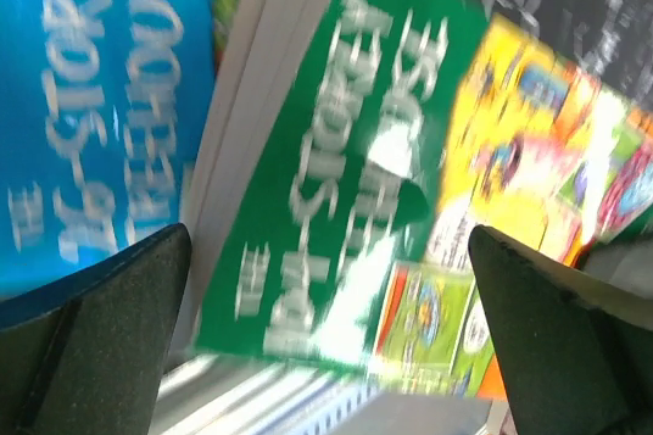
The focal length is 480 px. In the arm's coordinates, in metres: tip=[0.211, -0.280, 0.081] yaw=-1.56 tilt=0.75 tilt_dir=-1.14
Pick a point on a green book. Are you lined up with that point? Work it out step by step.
Green book: at (396, 120)
Where the gripper would land if it went straight down: (334, 234)
Offset right in the picture ≈ 0.026 m
Offset up in the picture ≈ 0.032 m
Picture right, in the arm's axes = (cos(yaw), sin(yaw)) = (cos(-1.56), sin(-1.56)) = (0.011, -1.000)
Picture up, in the arm's axes = (-sin(yaw), cos(yaw)) = (1.000, 0.011)
Move = offset right × picture right + offset up × picture up = 0.026 × (0.011, -1.000) + 0.032 × (1.000, 0.011) = (0.032, -0.026) m
Target = tip + move = (0.211, -0.280) + (0.032, -0.026) = (0.243, -0.306) m
Distance to move = √(0.032² + (-0.026)²) = 0.041 m
Lined up (within 0.02 m)? 0.041 ≥ 0.02, so no
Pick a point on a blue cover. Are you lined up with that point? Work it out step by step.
Blue cover: at (101, 71)
Where the gripper would land if it went straight down: (334, 234)
Offset right in the picture ≈ -0.042 m
Offset up in the picture ≈ 0.049 m
Picture right, in the arm's axes = (cos(yaw), sin(yaw)) = (cos(-1.56), sin(-1.56)) = (0.011, -1.000)
Picture up, in the arm's axes = (-sin(yaw), cos(yaw)) = (1.000, 0.011)
Move = offset right × picture right + offset up × picture up = -0.042 × (0.011, -1.000) + 0.049 × (1.000, 0.011) = (0.049, 0.043) m
Target = tip + move = (0.211, -0.280) + (0.049, 0.043) = (0.260, -0.237) m
Distance to move = √(0.049² + 0.043²) = 0.065 m
Lined up (within 0.02 m)? 0.065 ≥ 0.02, so no
